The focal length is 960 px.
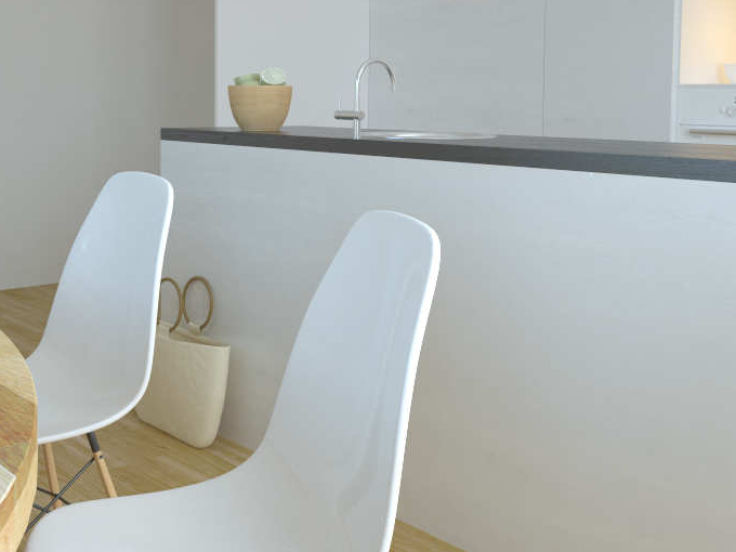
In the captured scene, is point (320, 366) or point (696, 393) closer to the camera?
point (320, 366)

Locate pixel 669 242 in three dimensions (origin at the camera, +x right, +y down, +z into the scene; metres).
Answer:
(0.57, -0.07, 1.86)

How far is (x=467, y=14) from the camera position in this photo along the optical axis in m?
4.41

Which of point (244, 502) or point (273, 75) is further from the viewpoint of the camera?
point (273, 75)

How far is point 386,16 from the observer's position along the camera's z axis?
4.79m

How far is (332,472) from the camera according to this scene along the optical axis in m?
1.35

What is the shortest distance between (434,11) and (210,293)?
2215 mm

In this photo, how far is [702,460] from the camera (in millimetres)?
1878

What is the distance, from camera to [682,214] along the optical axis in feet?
6.02

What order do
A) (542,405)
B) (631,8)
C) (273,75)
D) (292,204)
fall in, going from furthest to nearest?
(631,8) → (273,75) → (292,204) → (542,405)

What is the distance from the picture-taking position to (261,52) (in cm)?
443

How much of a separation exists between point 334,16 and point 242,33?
586 millimetres

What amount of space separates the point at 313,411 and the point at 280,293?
1347mm

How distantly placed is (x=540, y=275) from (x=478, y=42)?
2.54 meters

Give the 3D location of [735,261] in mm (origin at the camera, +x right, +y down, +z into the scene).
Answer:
(662, -29, 1775)

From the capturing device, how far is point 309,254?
8.66ft

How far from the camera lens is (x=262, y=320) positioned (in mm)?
2830

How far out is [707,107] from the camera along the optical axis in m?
3.67

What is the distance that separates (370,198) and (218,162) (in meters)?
0.68

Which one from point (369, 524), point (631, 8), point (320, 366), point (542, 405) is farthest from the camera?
point (631, 8)

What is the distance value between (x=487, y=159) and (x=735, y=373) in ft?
2.23

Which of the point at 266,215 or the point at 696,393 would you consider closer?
the point at 696,393

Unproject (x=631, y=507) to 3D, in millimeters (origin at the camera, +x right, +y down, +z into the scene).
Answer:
(522, 454, 2005)
